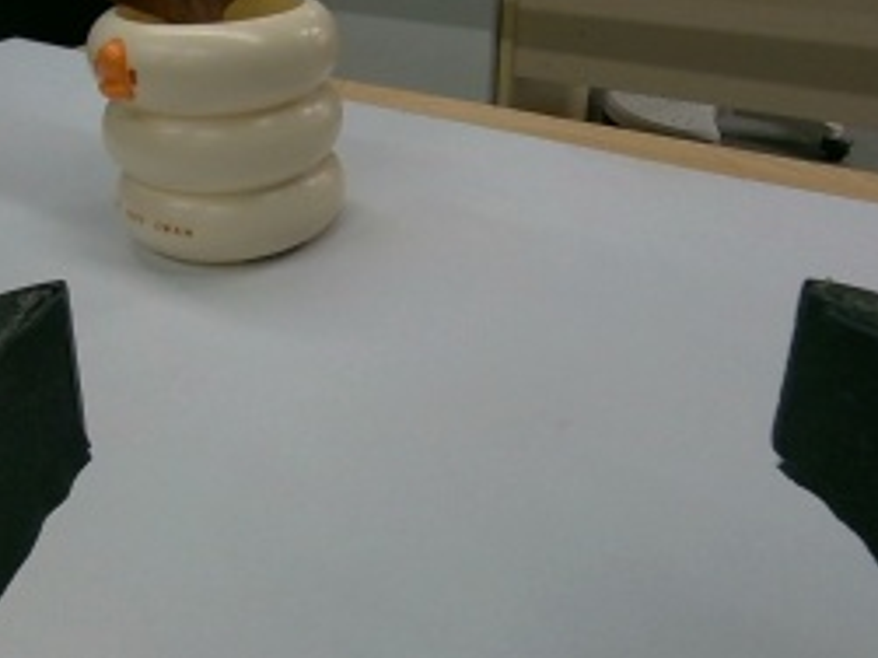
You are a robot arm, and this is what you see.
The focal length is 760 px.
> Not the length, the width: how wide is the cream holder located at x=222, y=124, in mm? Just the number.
98
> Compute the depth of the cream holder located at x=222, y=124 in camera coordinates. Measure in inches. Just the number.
11.6
